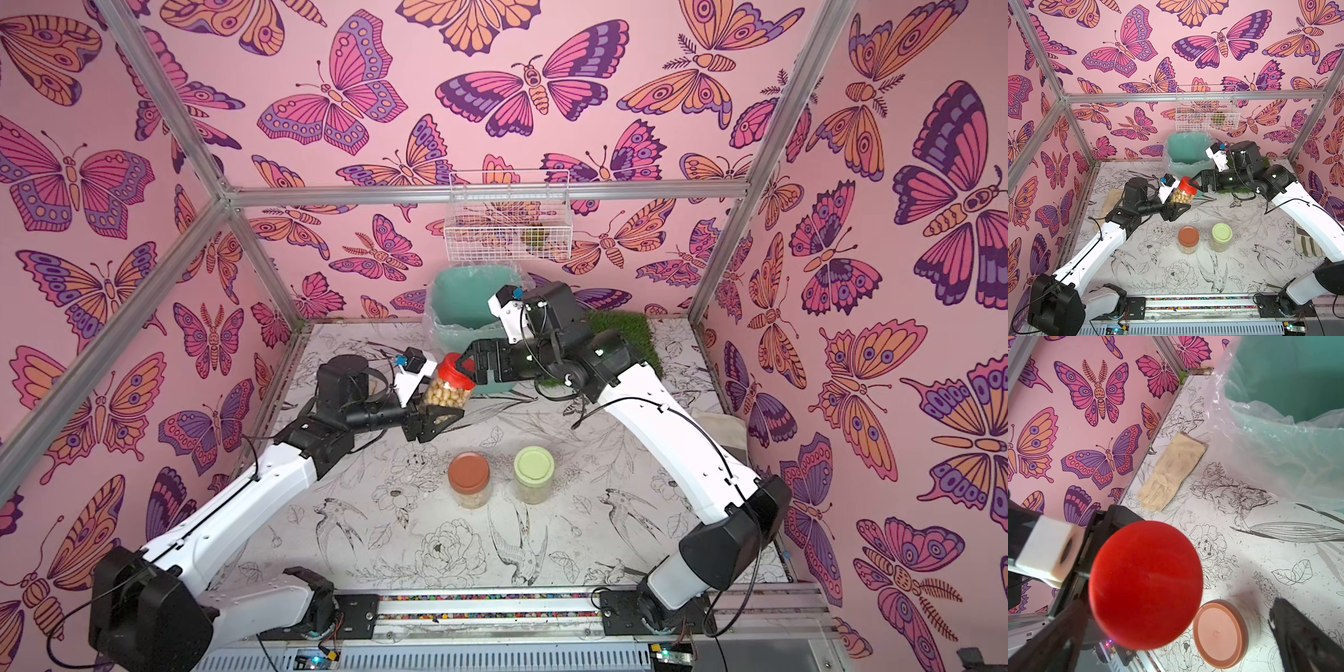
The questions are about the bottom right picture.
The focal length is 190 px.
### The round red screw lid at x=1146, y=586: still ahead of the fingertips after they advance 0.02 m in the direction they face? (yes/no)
No

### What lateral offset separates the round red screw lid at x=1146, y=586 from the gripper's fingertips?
0.017 m to the left

